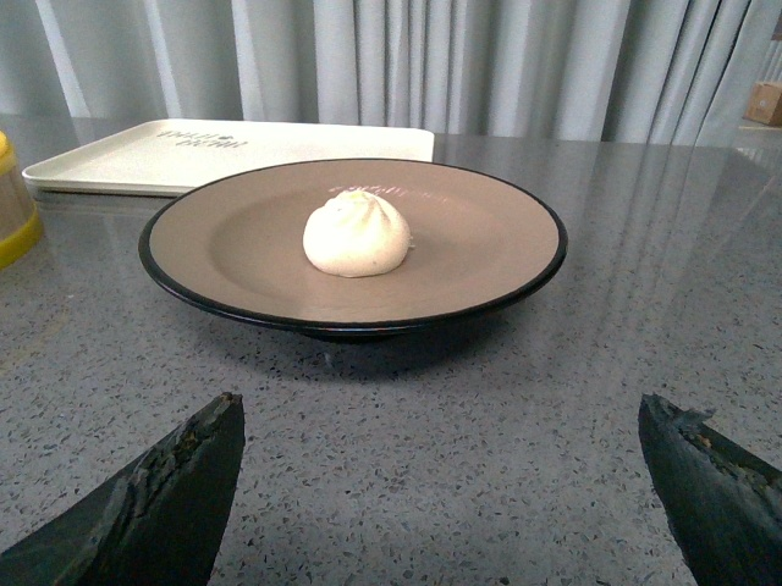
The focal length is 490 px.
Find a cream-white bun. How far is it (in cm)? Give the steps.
Position in the image: (357, 237)
Edges: (304, 233), (409, 233)
Size in the image = 409 - 304 = 105 px
True size ≈ 5.7 cm
Distance = focal length * true size / size in the image = 490 * 5.7 / 105 = 26.6 cm
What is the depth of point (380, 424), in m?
0.201
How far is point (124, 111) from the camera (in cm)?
75.3
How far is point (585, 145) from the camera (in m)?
0.647
